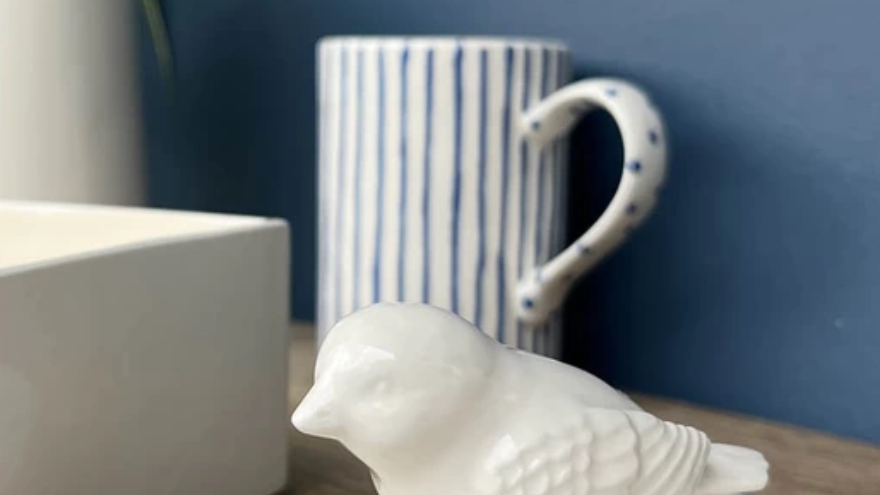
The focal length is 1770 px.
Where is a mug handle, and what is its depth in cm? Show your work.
Position in the image: (627, 192)
Endpoints: (543, 322), (625, 81)
Span in pixels = √((625 − 543)² + (322 − 81)²) = 255 px
Real span ≈ 8.1 cm
Distance = focal length × real span / span in pixels = 1770 × 8.1 / 255 = 56.2 cm
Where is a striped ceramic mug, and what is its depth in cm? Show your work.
Position in the image: (466, 177)
Endpoints: (319, 163), (658, 194)
Span in pixels = √((658 − 319)² + (194 − 163)²) = 340 px
Real span ≈ 11.3 cm
Distance = focal length × real span / span in pixels = 1770 × 11.3 / 340 = 58.8 cm
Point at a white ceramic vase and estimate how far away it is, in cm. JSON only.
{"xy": [38, 40], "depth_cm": 66.6}
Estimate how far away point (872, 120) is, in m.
0.570
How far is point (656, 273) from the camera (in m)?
0.630
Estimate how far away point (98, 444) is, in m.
0.468
